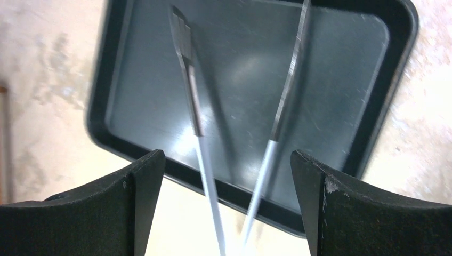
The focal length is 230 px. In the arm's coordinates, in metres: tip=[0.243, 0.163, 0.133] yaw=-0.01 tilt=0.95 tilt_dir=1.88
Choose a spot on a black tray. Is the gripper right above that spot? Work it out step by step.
Black tray: at (363, 31)
Where the gripper would land: (270, 144)
Gap right in the image: about 0.091 m
Gap up in the image: about 0.113 m
Image right, in the arm's axes = (cos(yaw), sin(yaw)) = (cos(-0.01), sin(-0.01)) = (1.000, -0.010)
Image up, in the arm's axes = (-sin(yaw), cos(yaw)) = (0.010, 1.000)
Move = gap right * image right + gap up * image up = 0.091 * (1.000, -0.010) + 0.113 * (0.010, 1.000) = (0.092, 0.112) m
Goal = tip + move = (0.243, 0.163) + (0.092, 0.112) = (0.335, 0.275) m
Length of the move = sqrt(0.092^2 + 0.112^2) = 0.145 m
Lined up (within 0.02 m)? 0.145 >= 0.02, so no
